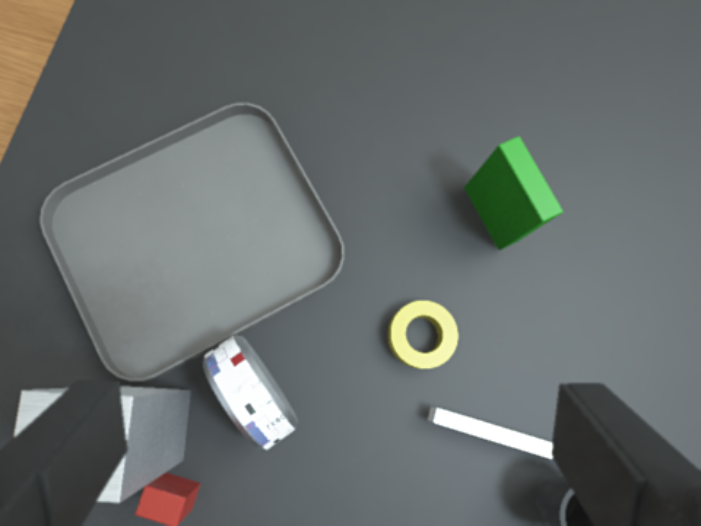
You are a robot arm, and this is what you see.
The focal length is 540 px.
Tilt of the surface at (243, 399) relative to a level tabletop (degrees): 5
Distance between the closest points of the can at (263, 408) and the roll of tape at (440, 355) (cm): 9.6
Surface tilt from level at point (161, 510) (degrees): 0
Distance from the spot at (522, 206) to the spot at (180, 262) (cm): 28.8
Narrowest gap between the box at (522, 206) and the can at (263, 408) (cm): 22.9
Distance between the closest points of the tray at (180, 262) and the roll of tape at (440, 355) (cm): 6.0
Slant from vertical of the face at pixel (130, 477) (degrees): 0
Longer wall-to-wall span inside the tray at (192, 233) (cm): 21.7
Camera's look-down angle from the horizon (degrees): 77
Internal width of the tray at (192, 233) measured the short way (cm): 18.3
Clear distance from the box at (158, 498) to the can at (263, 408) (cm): 5.9
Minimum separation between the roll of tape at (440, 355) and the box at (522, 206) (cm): 7.9
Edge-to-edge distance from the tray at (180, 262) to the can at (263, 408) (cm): 0.9
